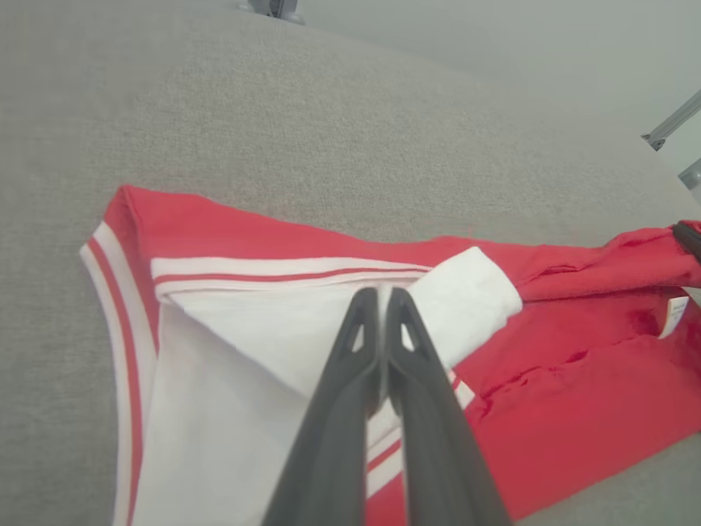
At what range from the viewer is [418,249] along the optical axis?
0.240 m

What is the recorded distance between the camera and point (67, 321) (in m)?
0.167

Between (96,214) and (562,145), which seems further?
(562,145)

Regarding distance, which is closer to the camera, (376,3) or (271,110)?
(271,110)

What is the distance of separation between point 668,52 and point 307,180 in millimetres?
959

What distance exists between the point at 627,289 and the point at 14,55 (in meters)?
0.421

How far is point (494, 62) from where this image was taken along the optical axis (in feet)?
2.437

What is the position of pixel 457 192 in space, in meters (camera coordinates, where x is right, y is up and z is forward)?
(0.081, 0.053, 0.294)

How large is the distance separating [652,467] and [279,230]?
289mm

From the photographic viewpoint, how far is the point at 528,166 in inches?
14.12

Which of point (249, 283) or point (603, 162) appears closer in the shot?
point (249, 283)

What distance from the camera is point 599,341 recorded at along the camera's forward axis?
25.6cm

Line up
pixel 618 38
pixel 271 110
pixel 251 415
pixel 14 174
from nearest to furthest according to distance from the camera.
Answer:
pixel 251 415 < pixel 14 174 < pixel 271 110 < pixel 618 38

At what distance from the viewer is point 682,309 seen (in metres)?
0.278

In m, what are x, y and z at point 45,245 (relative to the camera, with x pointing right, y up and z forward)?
(-0.129, 0.007, 0.178)

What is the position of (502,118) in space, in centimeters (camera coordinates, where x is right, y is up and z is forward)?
(15.9, 15.1, 40.2)

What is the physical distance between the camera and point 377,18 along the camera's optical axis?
2.132 feet

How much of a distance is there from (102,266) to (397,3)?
2.113 ft

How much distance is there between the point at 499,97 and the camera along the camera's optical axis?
43.5cm

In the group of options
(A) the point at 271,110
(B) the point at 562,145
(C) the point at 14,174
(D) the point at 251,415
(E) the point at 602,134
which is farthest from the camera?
(E) the point at 602,134

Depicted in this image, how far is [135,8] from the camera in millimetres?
295

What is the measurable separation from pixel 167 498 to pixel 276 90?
0.252 meters

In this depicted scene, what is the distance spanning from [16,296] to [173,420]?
80mm
